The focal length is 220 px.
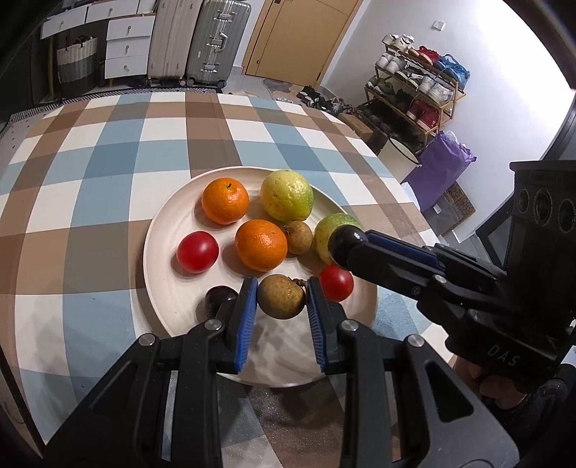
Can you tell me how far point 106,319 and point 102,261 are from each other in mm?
56

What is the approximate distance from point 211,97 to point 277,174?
32.7cm

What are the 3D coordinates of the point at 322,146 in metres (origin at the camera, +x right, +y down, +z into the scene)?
(0.083, -0.161, 0.426)

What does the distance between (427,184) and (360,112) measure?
2.986 ft

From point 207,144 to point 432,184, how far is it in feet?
5.149

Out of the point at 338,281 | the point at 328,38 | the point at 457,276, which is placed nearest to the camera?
the point at 457,276

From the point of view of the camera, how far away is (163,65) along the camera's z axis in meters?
1.210

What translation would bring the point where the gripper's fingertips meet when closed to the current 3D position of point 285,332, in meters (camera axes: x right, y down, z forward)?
(0.004, 0.060, 0.051)

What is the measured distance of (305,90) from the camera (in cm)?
215.6

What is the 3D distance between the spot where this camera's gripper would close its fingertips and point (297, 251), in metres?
0.093

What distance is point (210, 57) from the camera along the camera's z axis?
1.299 metres

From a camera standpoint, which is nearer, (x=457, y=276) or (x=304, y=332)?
(x=457, y=276)

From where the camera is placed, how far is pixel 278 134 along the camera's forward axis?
0.395 meters

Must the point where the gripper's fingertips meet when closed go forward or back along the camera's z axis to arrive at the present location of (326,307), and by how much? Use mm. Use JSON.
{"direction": "back", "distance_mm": 39}

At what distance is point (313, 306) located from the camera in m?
0.099

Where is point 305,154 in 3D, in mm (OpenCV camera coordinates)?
(42, -126, 381)

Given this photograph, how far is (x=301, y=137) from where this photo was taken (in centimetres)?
41.7

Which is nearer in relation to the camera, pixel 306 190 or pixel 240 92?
pixel 306 190

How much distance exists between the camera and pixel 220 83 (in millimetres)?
1540

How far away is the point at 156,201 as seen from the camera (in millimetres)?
217

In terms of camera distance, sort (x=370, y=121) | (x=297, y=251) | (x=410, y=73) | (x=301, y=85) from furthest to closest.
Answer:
(x=301, y=85) > (x=370, y=121) > (x=410, y=73) > (x=297, y=251)

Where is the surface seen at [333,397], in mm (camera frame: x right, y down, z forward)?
(49, 160, 156)

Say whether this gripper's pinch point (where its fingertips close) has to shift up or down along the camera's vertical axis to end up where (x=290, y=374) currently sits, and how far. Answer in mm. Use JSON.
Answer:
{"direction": "down", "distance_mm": 79}

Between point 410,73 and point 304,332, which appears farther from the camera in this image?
point 410,73

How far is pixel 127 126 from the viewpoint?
10.73 inches

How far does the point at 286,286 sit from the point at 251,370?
79 millimetres

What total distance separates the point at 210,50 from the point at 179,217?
5.781ft
